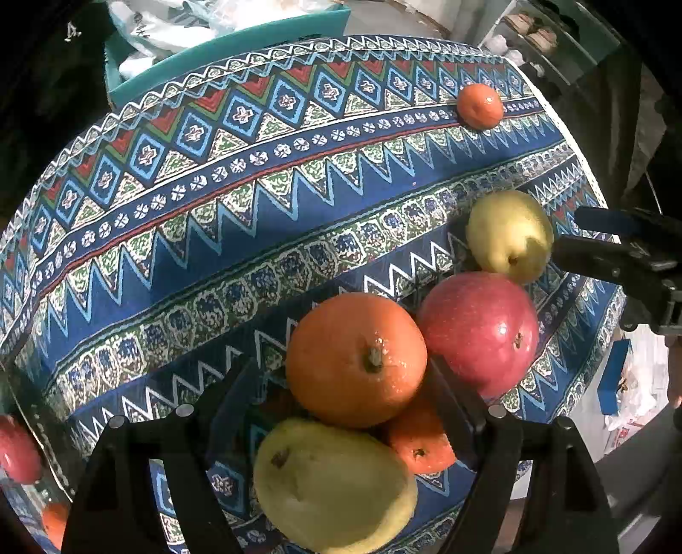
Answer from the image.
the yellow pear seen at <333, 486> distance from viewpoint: 7.0cm
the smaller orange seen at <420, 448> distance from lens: 10.1cm
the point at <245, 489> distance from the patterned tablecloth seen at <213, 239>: 14.3cm
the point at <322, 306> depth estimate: 10.9cm
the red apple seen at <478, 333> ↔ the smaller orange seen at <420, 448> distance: 6.0cm
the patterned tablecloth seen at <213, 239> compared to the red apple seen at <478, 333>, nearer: the red apple
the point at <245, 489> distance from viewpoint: 10.5cm
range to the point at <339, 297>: 11.3cm
